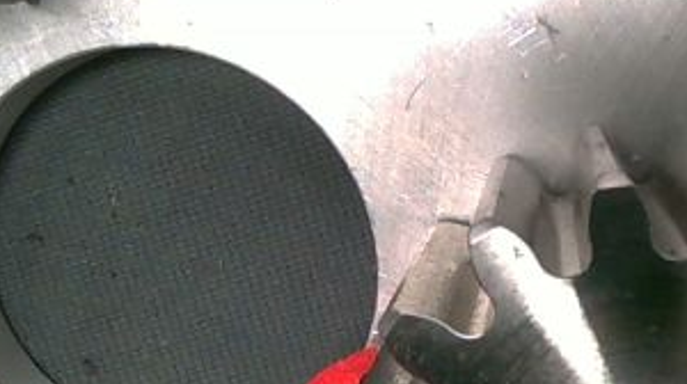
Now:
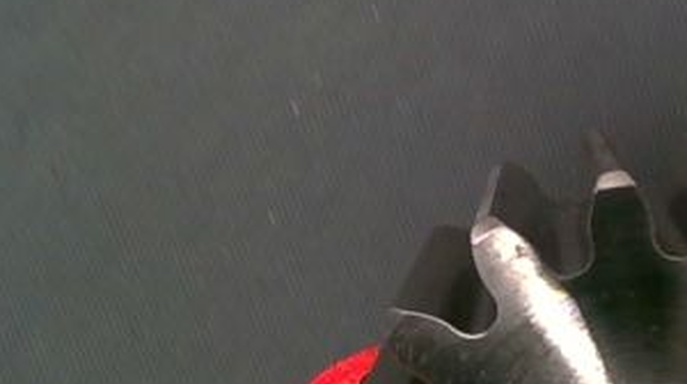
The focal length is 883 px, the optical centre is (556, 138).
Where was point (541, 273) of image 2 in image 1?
moved
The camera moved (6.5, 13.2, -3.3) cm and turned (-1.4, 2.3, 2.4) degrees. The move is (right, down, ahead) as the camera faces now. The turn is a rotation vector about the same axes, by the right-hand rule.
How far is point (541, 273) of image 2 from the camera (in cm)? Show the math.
In image 1: it moved, so can't triangulate
Depth by eye ≈ 6.8 cm
